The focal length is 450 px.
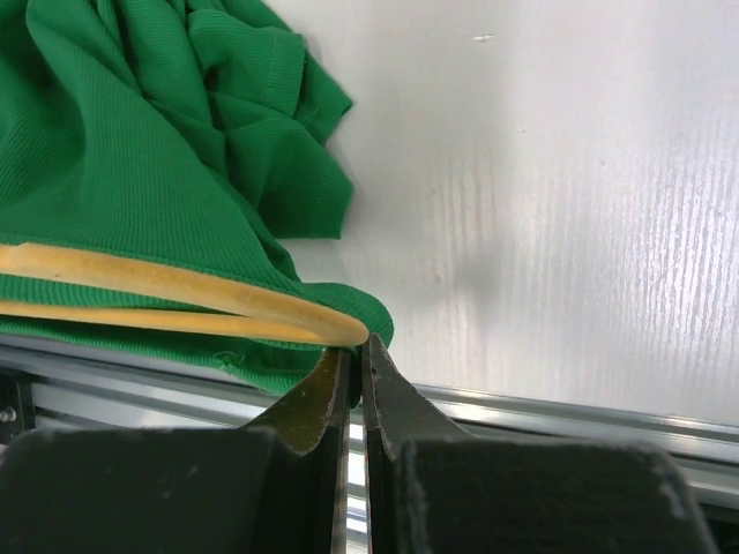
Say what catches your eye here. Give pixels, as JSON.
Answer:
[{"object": "hanger", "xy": [231, 298]}]

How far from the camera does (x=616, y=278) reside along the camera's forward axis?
0.20 metres

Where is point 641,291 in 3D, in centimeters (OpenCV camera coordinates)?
(12.1, 0.5, 20.0)

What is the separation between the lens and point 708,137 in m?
0.18

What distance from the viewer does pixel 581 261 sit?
20.8 cm

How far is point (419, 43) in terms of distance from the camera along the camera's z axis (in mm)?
221

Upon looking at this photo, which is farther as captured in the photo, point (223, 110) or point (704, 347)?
point (223, 110)

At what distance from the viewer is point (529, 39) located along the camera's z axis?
7.96 inches

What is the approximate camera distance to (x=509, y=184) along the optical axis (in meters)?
0.21

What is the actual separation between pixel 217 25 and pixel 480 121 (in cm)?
13.8

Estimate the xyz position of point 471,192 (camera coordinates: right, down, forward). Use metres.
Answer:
(0.050, -0.044, 0.222)

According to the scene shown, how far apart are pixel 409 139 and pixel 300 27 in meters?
0.09

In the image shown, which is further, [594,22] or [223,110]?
[223,110]

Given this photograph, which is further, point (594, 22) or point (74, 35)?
point (74, 35)

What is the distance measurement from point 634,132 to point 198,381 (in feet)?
0.98

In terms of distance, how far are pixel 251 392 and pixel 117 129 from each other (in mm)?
182

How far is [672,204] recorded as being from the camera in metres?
0.19

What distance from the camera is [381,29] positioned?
0.23 meters
